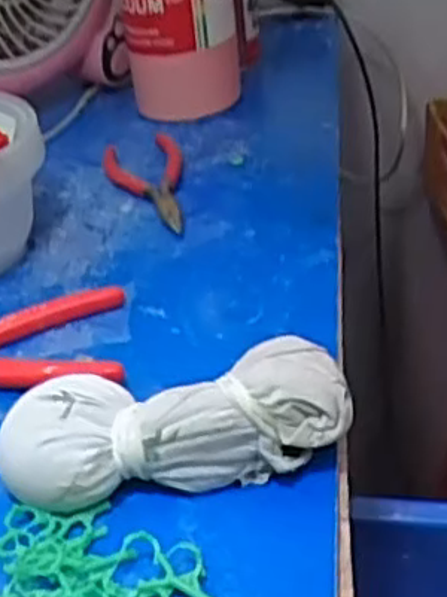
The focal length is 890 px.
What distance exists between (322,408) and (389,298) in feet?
2.256

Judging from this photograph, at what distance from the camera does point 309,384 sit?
341mm

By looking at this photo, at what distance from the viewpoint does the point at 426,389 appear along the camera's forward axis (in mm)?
1076

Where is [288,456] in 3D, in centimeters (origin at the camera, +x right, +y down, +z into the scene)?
(2.5, 6.1, 34.3)

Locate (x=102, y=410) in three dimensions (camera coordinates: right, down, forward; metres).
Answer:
(-0.048, 0.044, 0.349)

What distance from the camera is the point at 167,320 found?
44.9 centimetres

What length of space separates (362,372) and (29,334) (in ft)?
2.159

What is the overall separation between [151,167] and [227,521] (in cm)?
32.1

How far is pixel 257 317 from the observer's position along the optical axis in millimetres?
444

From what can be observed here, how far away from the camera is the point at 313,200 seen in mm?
539

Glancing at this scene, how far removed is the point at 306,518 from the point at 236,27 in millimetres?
433

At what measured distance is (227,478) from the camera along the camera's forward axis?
345mm

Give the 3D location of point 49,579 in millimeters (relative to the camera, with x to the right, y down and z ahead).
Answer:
(-61, 100, 307)

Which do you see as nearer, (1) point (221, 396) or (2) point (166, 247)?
(1) point (221, 396)

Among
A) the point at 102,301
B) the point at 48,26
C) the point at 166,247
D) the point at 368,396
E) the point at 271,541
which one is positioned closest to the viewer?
the point at 271,541

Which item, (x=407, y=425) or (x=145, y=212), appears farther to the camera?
(x=407, y=425)

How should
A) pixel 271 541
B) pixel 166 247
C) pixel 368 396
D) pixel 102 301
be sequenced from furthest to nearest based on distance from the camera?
pixel 368 396 > pixel 166 247 > pixel 102 301 > pixel 271 541

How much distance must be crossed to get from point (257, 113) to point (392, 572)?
0.350 meters

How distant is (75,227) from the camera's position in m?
0.546

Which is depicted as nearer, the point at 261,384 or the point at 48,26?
the point at 261,384

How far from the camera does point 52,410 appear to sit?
34.6cm

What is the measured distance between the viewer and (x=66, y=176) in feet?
1.999

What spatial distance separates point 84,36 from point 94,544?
46.7 centimetres
